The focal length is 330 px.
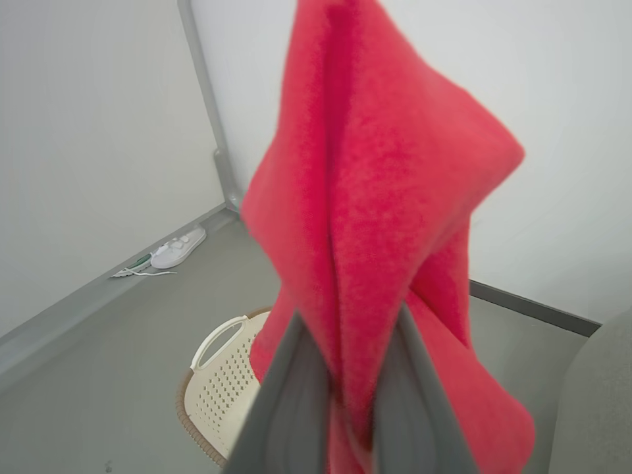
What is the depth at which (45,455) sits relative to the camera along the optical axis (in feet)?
1.82

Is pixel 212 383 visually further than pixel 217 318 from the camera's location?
No

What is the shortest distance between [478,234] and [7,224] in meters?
0.90

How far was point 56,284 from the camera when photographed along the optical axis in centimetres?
71.1

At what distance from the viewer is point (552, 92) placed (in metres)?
0.44

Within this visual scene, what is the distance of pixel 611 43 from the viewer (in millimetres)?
371

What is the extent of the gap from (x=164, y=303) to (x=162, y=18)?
0.64m

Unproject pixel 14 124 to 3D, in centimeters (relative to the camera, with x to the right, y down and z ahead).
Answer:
(-52.0, -19.5, 56.7)

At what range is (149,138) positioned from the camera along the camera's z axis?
0.77 m

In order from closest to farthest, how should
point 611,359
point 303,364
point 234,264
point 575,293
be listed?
point 303,364 < point 611,359 < point 575,293 < point 234,264

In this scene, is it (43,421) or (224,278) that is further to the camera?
(224,278)

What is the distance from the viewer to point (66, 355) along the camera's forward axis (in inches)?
28.08

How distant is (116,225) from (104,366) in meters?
0.31

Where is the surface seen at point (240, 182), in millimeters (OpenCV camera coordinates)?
(-227, -168, 1015)

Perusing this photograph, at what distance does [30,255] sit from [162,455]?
1.509ft

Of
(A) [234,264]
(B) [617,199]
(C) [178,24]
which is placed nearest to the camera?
(B) [617,199]

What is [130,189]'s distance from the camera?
774mm

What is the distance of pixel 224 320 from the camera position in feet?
2.48

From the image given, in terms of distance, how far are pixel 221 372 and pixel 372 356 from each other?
1.758 feet

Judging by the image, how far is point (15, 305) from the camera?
0.66m

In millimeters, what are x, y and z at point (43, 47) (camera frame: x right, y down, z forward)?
(-469, -328, 561)

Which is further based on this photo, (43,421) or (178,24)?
(178,24)

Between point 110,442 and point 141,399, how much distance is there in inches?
3.11
